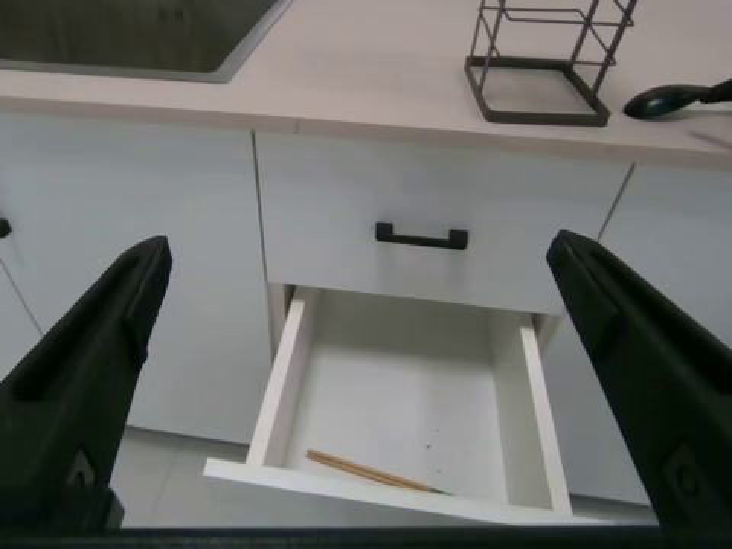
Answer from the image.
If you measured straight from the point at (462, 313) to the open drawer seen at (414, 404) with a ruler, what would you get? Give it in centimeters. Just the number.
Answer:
20.5
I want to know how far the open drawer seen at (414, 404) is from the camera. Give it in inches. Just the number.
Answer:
28.8
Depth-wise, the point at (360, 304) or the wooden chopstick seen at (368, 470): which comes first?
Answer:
wooden chopstick seen at (368, 470)
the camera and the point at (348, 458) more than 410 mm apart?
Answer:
yes
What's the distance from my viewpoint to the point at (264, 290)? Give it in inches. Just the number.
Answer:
25.8
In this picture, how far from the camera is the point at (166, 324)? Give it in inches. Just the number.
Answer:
28.1
